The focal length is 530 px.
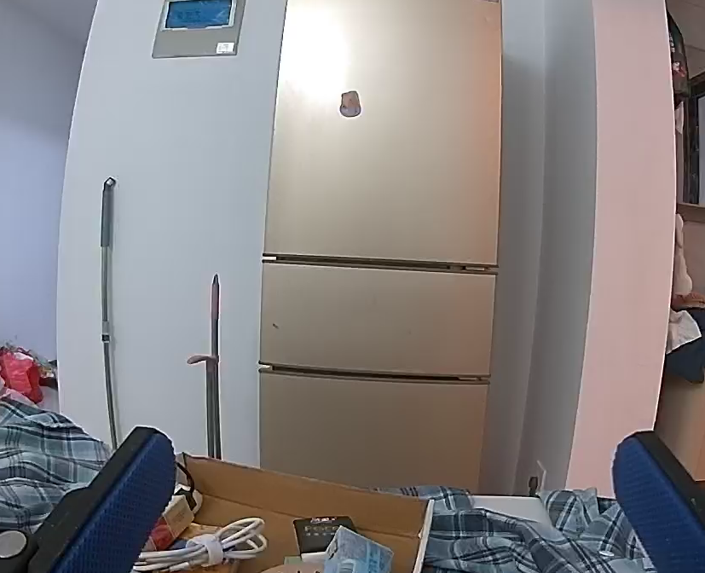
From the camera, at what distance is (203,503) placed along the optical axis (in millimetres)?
444

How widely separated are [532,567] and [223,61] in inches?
69.73

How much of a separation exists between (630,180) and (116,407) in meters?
1.827

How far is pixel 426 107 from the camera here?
3.714ft

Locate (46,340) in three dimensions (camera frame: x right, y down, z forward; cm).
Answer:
(-220.4, 38.8, 329.3)

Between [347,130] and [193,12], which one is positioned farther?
[193,12]

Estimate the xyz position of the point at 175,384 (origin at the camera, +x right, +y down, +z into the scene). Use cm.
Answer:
(-62.3, 34.0, 174.1)

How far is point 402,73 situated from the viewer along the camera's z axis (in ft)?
3.710

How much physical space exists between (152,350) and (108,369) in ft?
0.646

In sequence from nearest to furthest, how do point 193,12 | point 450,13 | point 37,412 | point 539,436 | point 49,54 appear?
point 37,412, point 450,13, point 539,436, point 193,12, point 49,54

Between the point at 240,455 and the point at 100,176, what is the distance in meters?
1.116

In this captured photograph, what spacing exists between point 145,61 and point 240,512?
1750 millimetres

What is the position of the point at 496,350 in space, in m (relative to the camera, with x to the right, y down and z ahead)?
(0.471, 0.210, 1.669)

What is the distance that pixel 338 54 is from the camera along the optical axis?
3.734ft

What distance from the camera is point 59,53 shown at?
3.080m

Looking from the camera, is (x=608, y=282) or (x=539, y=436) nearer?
(x=608, y=282)

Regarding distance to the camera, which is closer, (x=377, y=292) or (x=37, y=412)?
(x=37, y=412)

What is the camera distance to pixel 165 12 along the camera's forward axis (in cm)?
167.6

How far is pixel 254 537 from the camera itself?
35.8cm

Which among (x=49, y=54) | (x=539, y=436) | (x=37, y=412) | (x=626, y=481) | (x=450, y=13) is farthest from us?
(x=49, y=54)

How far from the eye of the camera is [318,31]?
1.138 m

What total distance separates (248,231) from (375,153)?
688 millimetres

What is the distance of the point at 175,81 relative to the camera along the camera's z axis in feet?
5.544
